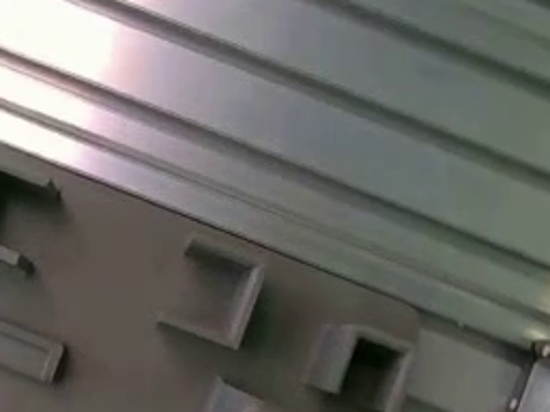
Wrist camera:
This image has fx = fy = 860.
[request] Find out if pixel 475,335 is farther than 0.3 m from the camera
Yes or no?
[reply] yes
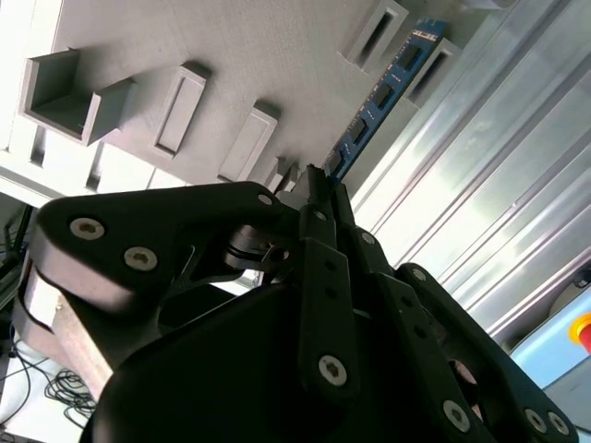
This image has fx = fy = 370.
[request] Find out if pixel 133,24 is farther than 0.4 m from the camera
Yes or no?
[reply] no
